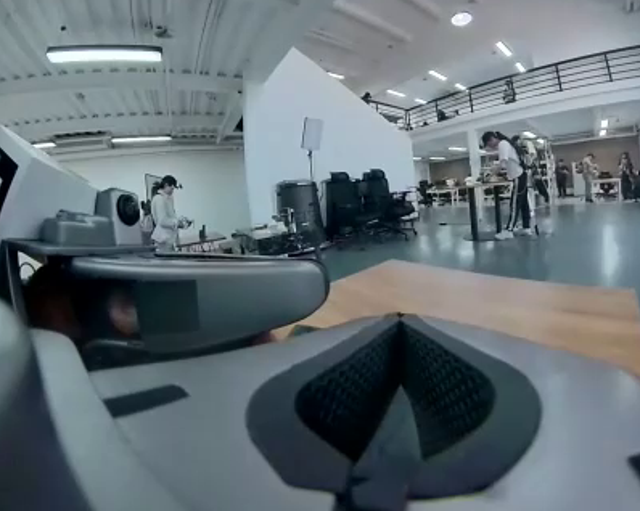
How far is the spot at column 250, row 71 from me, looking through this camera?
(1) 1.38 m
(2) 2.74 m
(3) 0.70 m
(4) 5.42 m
(2)
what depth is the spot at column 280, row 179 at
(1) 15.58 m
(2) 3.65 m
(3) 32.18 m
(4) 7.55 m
(2)
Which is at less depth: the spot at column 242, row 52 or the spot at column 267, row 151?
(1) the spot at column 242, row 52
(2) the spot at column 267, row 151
(1)
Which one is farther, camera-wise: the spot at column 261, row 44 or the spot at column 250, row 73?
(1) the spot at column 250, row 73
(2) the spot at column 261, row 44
(1)
